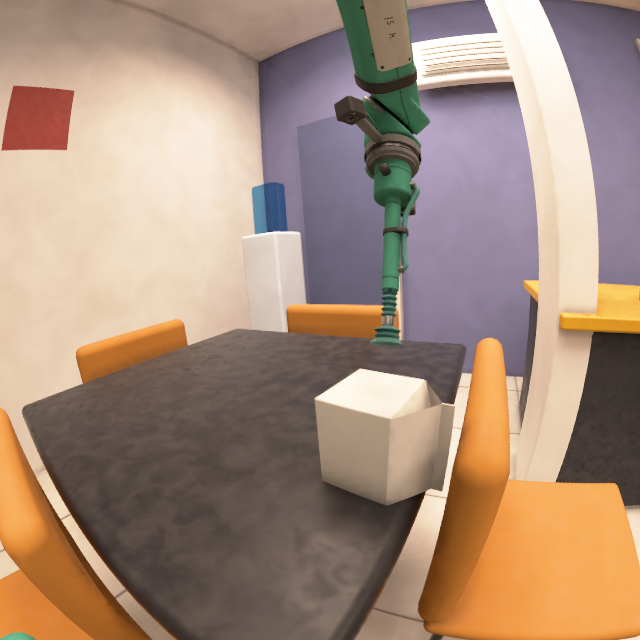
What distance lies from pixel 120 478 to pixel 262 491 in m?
0.215

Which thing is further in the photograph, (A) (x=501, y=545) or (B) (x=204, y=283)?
(B) (x=204, y=283)

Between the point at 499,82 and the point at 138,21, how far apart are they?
296.6 centimetres

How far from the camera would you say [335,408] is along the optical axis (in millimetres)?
312

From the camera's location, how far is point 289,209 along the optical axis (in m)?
2.905

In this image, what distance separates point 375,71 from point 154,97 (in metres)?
2.482

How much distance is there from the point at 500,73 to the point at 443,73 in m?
0.444

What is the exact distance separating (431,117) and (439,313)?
1.634 metres

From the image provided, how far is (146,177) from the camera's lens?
1855 millimetres

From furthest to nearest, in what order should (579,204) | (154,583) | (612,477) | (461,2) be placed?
1. (461,2)
2. (612,477)
3. (579,204)
4. (154,583)

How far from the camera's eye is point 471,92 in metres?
1.822

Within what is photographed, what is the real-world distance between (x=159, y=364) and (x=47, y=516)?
0.664 m

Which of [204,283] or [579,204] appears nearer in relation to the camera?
[579,204]

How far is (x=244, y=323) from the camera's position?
9.450ft

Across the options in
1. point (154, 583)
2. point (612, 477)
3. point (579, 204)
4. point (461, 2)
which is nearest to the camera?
point (154, 583)

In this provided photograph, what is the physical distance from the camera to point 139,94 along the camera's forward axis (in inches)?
64.24

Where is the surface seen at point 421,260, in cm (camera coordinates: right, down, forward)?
(82.1, -48.1, 240.0)

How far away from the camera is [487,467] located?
0.758 feet

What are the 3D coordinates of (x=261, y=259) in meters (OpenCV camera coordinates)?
(-0.378, -0.391, 1.964)

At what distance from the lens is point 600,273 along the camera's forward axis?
5.469ft

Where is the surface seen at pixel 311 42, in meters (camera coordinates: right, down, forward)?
(-0.088, -2.862, 2.319)

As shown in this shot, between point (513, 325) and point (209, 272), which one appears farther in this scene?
point (209, 272)

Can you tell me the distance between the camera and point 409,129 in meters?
0.337
